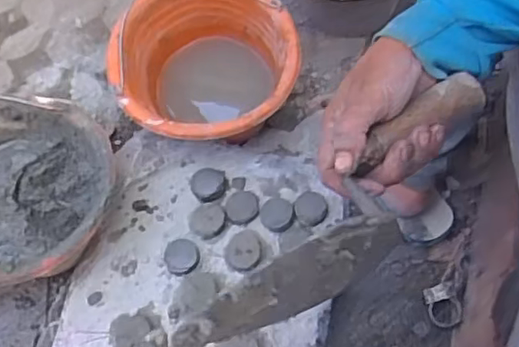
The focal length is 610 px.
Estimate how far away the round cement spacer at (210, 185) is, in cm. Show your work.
Endpoints: (190, 185), (226, 185)
Physical size ≈ 4.9 cm
Size in pixels = 226 - 190 = 36 px
Depth = focal length × physical size / size in pixels = 610 × 4.9 / 36 = 83.0 cm
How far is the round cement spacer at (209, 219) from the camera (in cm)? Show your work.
Endpoints: (188, 221), (225, 221)
Physical size ≈ 4.9 cm
Size in pixels = 225 - 188 = 37 px
Depth = focal length × physical size / size in pixels = 610 × 4.9 / 37 = 80.8 cm
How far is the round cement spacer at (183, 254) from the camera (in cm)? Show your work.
Endpoints: (180, 238), (180, 275)
Physical size ≈ 4.7 cm
Size in pixels = 275 - 238 = 37 px
Depth = focal length × physical size / size in pixels = 610 × 4.7 / 37 = 77.5 cm
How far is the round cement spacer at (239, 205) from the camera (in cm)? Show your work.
Endpoints: (224, 207), (259, 207)
Physical size ≈ 4.7 cm
Size in pixels = 259 - 224 = 35 px
Depth = focal length × physical size / size in pixels = 610 × 4.7 / 35 = 81.9 cm
